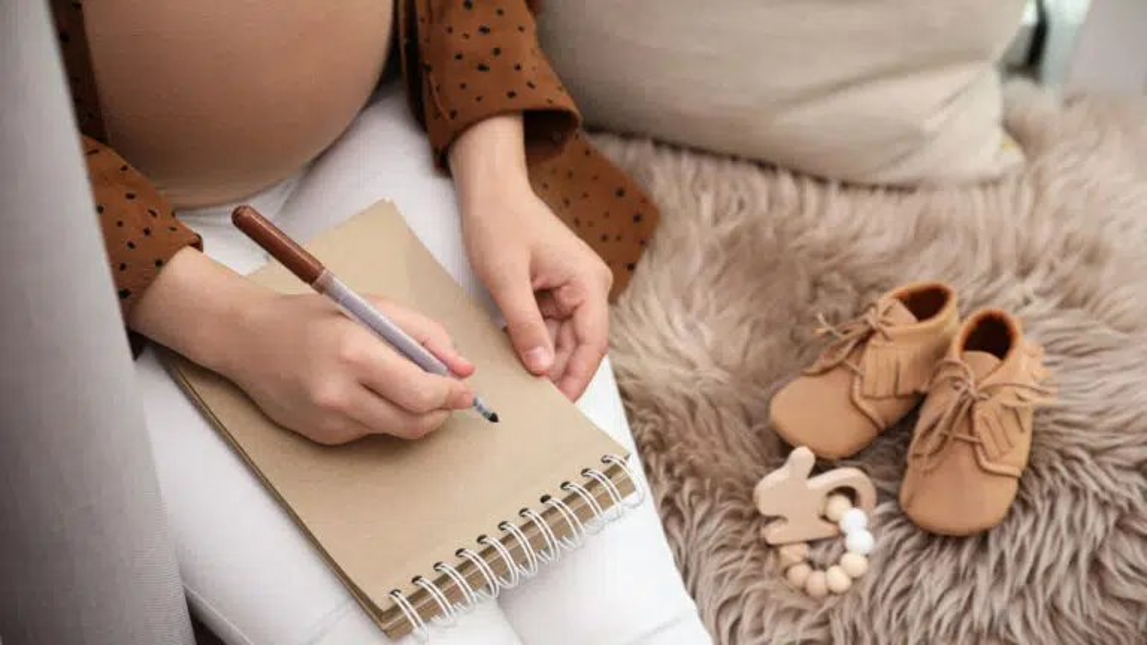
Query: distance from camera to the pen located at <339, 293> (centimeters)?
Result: 69.1 cm
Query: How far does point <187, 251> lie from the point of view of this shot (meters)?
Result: 0.745 m
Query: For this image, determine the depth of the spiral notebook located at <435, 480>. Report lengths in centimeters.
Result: 71.9 cm
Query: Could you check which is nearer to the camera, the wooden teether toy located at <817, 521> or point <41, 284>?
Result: point <41, 284>
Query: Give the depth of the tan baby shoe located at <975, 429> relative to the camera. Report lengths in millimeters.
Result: 846 mm
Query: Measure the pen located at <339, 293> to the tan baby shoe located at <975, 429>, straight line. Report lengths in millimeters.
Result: 342 mm
